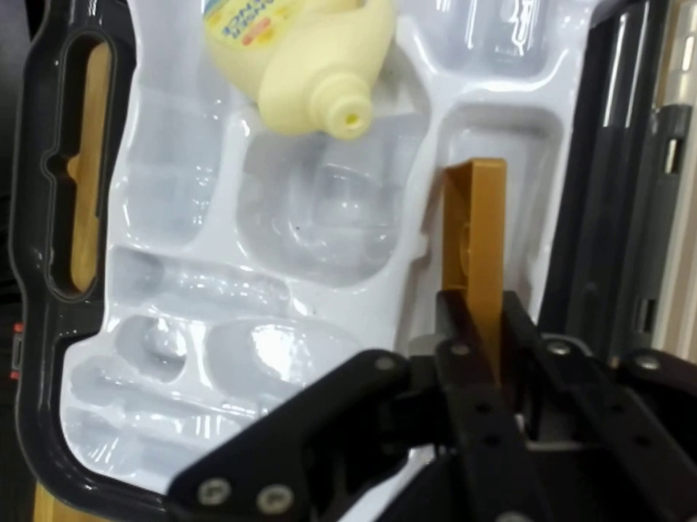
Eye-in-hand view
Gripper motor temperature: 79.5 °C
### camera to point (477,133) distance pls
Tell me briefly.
17.0 cm from the camera.

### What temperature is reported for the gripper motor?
79.5 °C

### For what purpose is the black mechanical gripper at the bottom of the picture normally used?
Grasping and holding objects.

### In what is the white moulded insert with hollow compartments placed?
The white insert is in a black case.

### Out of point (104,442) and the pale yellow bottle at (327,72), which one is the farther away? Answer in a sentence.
I'd go with point (104,442).

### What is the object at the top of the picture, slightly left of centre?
It is a pale yellow plastic bottle with a label.

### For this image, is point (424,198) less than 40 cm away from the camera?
yes

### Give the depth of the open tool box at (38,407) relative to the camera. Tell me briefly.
22.4 cm, roughly.

